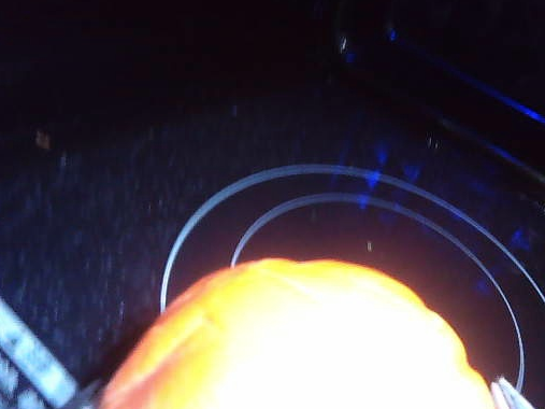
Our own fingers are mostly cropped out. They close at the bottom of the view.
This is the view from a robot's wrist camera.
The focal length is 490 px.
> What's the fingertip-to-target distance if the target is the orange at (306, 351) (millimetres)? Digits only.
24
